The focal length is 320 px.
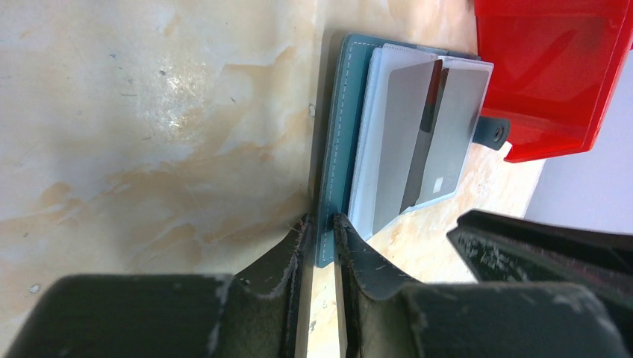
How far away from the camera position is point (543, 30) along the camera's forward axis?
0.18m

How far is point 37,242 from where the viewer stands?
0.08 metres

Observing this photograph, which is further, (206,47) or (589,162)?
(589,162)

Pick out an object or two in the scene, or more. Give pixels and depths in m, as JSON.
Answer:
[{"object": "red plastic bin", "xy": [552, 67], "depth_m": 0.195}, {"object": "dark card marked VIP", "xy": [429, 108], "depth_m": 0.172}]

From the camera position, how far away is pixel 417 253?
10.69 inches

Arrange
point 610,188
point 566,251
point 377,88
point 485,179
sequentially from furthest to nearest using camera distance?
point 610,188
point 485,179
point 566,251
point 377,88

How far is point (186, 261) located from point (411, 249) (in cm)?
19.1

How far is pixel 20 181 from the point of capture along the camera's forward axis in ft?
0.24

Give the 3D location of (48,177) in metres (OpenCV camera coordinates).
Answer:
(-0.066, 0.000, 0.077)

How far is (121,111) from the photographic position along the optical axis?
0.08 meters

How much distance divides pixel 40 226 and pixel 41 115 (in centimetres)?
2.8

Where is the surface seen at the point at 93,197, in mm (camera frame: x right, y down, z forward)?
(-61, 5, 85)

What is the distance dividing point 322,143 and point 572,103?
17.0 centimetres

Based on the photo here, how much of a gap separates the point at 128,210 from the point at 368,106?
0.310 ft

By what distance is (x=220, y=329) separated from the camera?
3.0 centimetres

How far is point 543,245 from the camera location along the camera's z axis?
0.16 m

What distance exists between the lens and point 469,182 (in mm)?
310

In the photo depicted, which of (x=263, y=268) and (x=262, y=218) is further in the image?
(x=262, y=218)
